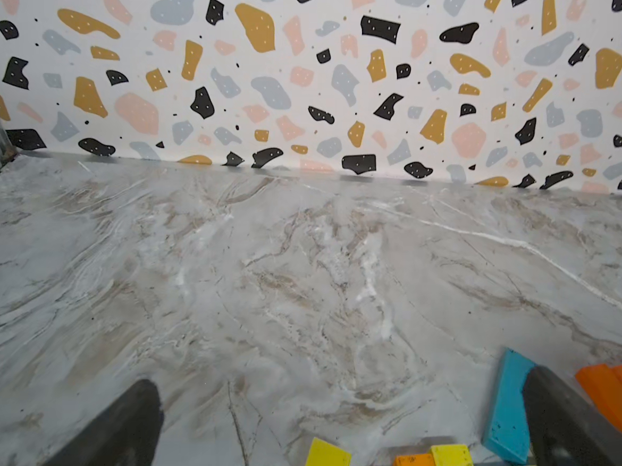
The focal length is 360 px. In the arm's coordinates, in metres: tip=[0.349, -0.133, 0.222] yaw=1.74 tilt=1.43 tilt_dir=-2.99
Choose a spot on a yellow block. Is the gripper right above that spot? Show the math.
Yellow block: at (449, 454)
Spot straight below the gripper: below the image
Offset right in the image ~ 0.119 m
Offset up in the image ~ 0.066 m
Image right, in the arm's axes = (cos(yaw), sin(yaw)) = (cos(1.74), sin(1.74)) = (-0.168, 0.986)
Image up, in the arm's axes = (-sin(yaw), cos(yaw)) = (-0.986, -0.168)
Move = offset right * image right + offset up * image up = 0.119 * (-0.168, 0.986) + 0.066 * (-0.986, -0.168) = (-0.085, 0.106) m
Target = tip + move = (0.349, -0.133) + (-0.085, 0.106) = (0.264, -0.027) m
Distance to move = sqrt((-0.085)**2 + 0.106**2) = 0.136 m
Lined up (within 0.02 m)? 0.136 >= 0.02, so no
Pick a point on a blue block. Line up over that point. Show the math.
Blue block: at (506, 437)
Spot straight below the gripper: below the image
Offset right in the image ~ 0.169 m
Offset up in the image ~ 0.079 m
Image right, in the arm's axes = (cos(yaw), sin(yaw)) = (cos(1.74), sin(1.74)) = (-0.168, 0.986)
Image up, in the arm's axes = (-sin(yaw), cos(yaw)) = (-0.986, -0.168)
Move = offset right * image right + offset up * image up = 0.169 * (-0.168, 0.986) + 0.079 * (-0.986, -0.168) = (-0.106, 0.153) m
Target = tip + move = (0.349, -0.133) + (-0.106, 0.153) = (0.243, 0.020) m
Distance to move = sqrt((-0.106)**2 + 0.153**2) = 0.186 m
Lined up before the move (within 0.02 m)? 0.186 >= 0.02, so no
